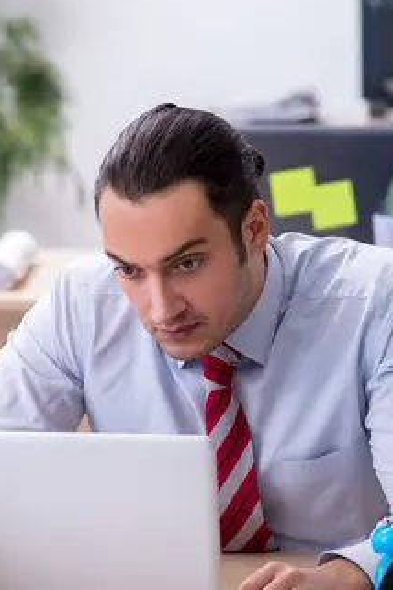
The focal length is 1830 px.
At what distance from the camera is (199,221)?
186 cm

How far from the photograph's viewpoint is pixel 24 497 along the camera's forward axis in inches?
63.3

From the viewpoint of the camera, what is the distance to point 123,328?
83.2 inches

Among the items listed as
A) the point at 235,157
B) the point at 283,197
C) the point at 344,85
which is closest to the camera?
the point at 235,157

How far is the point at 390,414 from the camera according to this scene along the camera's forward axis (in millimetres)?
1975

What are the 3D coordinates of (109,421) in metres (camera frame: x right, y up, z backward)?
(-0.10, -0.15, -2.15)

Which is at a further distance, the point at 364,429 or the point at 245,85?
the point at 245,85

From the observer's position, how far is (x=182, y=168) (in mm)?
1861

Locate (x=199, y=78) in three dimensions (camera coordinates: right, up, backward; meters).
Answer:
(0.01, 0.93, -7.90)

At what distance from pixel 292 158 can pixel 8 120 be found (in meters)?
3.85

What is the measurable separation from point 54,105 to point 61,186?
58cm

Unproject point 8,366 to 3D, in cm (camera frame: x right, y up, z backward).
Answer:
(-22, -8, -215)

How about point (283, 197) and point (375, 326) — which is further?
point (283, 197)

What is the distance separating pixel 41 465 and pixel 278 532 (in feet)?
1.83

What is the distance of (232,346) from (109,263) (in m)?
0.19

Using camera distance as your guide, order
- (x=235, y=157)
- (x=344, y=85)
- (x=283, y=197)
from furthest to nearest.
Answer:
(x=344, y=85)
(x=283, y=197)
(x=235, y=157)

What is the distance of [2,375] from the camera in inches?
84.6

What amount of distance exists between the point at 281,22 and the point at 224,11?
0.25m

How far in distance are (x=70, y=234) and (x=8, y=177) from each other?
0.90 metres

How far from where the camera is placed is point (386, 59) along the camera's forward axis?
256 inches

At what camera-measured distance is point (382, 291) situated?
206 cm

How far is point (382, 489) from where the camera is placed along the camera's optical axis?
2.03 metres

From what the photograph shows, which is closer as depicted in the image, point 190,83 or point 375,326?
point 375,326
